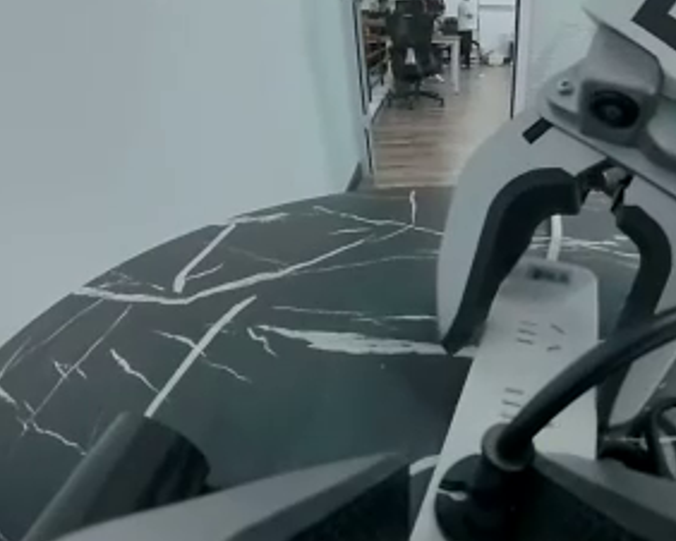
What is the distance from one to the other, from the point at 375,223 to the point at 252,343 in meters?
0.15

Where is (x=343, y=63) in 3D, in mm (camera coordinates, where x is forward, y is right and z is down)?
(1846, -17, -1110)

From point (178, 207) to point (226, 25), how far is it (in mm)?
463

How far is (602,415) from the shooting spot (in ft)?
0.34

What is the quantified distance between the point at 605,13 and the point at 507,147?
6.0cm

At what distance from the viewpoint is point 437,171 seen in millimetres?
2177

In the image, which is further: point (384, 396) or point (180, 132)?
point (180, 132)

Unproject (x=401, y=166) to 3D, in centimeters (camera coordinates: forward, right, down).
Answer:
(230.4, 39.1, -68.5)

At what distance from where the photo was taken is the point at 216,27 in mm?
748

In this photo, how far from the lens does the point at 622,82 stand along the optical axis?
0.08 m

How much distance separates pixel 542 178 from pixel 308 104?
1.37m

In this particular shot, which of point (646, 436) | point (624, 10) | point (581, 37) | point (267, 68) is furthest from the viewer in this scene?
point (581, 37)

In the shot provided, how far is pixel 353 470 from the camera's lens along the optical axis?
0.274 ft

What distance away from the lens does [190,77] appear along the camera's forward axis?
0.68 meters

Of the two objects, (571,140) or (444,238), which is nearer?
(571,140)

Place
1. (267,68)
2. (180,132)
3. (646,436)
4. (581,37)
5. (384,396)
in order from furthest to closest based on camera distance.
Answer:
(581,37) → (267,68) → (180,132) → (384,396) → (646,436)

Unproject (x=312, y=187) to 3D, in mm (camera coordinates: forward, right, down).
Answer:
(1416, -102, -316)

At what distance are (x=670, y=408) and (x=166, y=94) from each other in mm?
780

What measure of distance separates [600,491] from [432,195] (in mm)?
319

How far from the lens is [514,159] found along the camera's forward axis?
124 millimetres

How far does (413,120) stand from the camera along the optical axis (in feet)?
10.32

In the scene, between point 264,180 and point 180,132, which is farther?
point 264,180

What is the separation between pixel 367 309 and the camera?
0.23m
